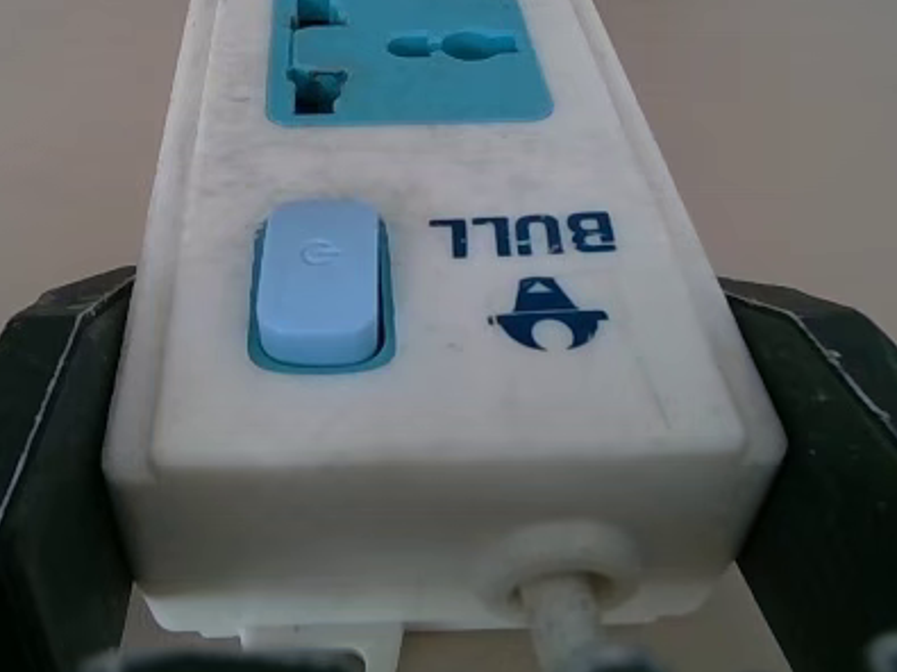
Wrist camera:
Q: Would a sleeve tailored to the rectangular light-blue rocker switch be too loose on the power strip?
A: No
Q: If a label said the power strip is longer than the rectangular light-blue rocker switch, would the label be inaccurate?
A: No
